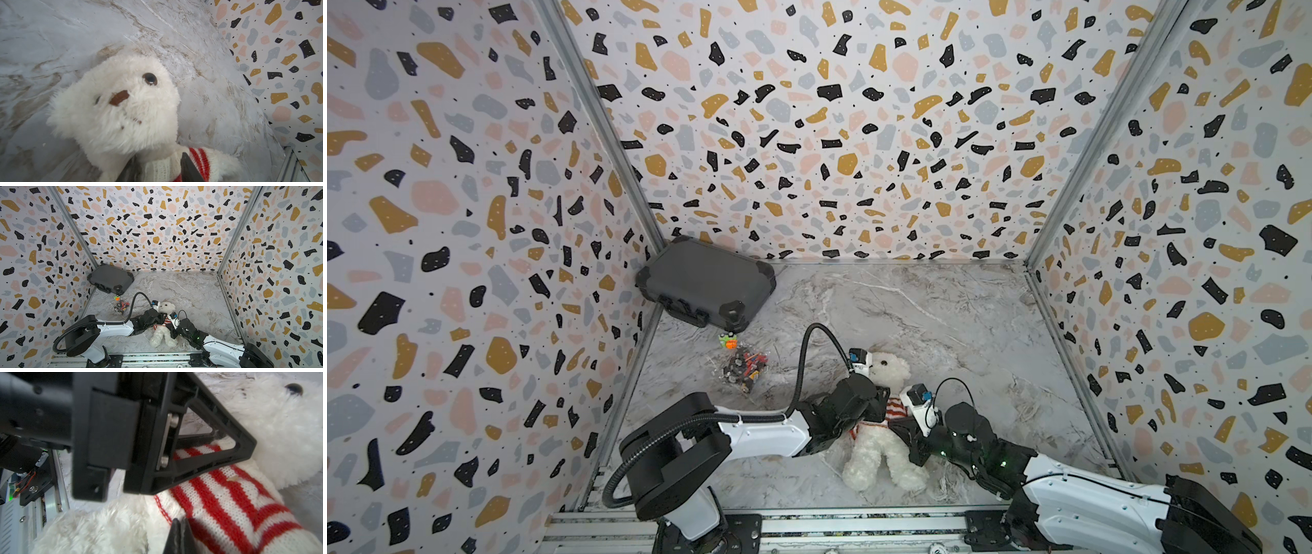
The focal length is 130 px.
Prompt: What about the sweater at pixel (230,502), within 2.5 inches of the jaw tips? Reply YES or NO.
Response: YES.

